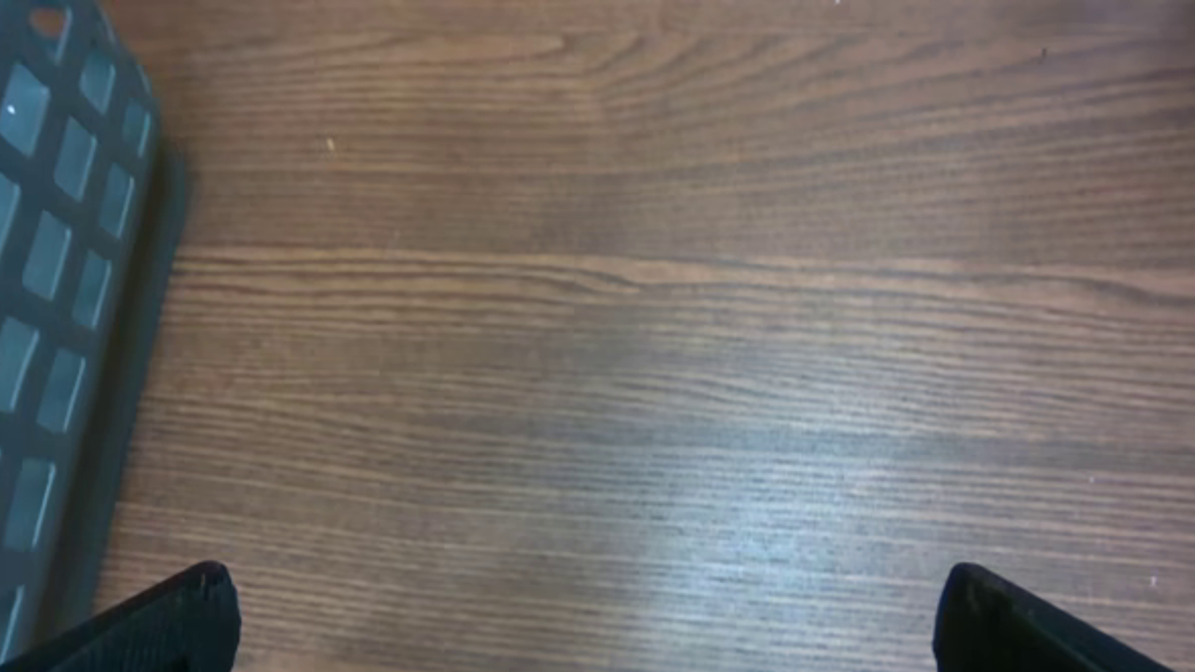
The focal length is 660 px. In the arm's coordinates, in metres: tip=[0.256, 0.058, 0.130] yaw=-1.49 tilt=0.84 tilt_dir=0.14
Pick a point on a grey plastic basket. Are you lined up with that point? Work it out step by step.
Grey plastic basket: pixel (53, 179)
Going straight down, the gripper lands at: (599, 618)
Error right in the image ≈ -0.167 m
Error up in the image ≈ 0.124 m
Image right, in the arm's axes = (cos(yaw), sin(yaw)) = (cos(-1.49), sin(-1.49)) = (0.081, -0.997)
Image up, in the arm's axes = (-sin(yaw), cos(yaw)) = (0.997, 0.081)
Move = error right × image right + error up × image up = -0.167 × (0.081, -0.997) + 0.124 × (0.997, 0.081) = (0.110, 0.177) m
New position = tip + move = (0.256, 0.058) + (0.110, 0.177) = (0.366, 0.235) m
Distance to move = √(0.110² + 0.177²) = 0.208 m
Lined up (within 0.02 m)? 0.208 ≥ 0.02, so no
